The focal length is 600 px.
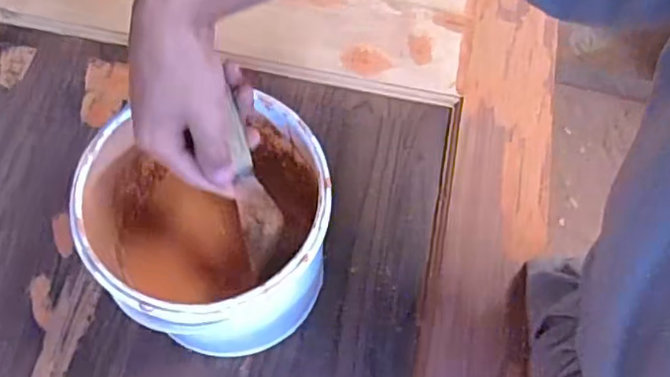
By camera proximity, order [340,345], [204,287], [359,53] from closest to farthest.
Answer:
[204,287] < [340,345] < [359,53]

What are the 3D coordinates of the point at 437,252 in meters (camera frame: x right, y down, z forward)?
(0.105, 0.066, 0.617)

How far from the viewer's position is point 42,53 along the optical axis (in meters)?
0.690

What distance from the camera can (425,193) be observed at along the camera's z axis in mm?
649

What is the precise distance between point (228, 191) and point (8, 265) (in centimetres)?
29.6

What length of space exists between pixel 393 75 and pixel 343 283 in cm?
25.1

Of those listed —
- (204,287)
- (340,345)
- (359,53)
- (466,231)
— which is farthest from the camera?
(359,53)

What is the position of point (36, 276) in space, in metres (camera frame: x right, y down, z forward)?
(-0.289, 0.085, 0.582)

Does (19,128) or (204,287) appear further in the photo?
(19,128)

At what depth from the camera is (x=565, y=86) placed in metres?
1.807

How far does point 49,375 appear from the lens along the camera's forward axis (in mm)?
550

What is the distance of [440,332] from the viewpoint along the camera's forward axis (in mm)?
575

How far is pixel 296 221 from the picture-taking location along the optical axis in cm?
54.9

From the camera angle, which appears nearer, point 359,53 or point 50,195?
point 50,195

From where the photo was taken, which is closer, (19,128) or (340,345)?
(340,345)

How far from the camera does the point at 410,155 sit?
2.189ft

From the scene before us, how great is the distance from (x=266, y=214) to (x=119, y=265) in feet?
0.473

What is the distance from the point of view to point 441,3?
733 millimetres

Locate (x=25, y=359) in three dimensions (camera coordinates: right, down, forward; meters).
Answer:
(-0.286, 0.158, 0.554)

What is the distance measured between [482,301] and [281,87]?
313 mm

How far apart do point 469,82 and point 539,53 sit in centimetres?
8.7

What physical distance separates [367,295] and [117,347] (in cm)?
23.9

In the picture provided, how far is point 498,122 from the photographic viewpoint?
67.4cm
